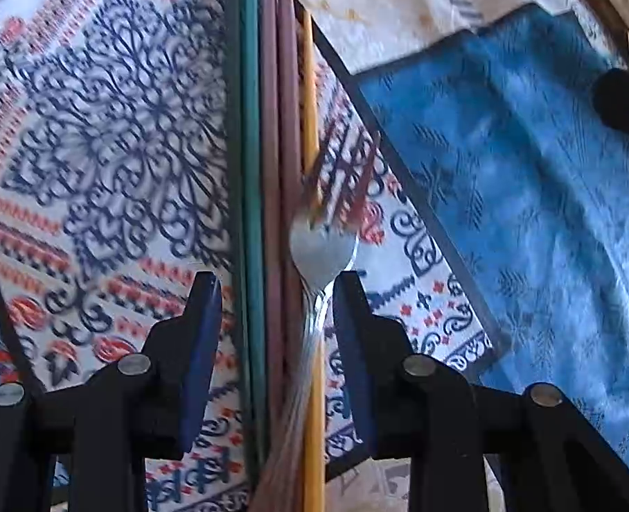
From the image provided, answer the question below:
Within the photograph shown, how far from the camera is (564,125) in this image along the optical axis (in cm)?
20.2

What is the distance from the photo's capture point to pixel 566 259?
0.19 meters

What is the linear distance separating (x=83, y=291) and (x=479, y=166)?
0.18m

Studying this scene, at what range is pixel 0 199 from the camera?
0.459 ft

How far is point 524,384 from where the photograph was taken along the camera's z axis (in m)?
0.17

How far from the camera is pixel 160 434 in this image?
0.217 feet

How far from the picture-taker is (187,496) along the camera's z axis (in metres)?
0.14

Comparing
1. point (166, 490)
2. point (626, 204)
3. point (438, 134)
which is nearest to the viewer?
point (166, 490)

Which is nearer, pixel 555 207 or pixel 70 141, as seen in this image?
pixel 70 141

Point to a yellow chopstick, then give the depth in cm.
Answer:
[316, 421], 14.8 cm

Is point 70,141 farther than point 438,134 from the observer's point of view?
No

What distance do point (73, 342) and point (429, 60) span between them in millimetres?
204

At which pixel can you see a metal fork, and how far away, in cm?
(321,258), 15.6 cm

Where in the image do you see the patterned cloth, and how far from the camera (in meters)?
(112,120), 0.155 meters

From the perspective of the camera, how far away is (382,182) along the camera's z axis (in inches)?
6.86

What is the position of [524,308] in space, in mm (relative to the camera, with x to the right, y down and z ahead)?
(96, 27, 178)

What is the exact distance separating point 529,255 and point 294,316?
114mm

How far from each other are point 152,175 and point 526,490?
0.15m

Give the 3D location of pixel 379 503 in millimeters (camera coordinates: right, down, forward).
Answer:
(28, 102, 151)

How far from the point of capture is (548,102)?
20.2 centimetres
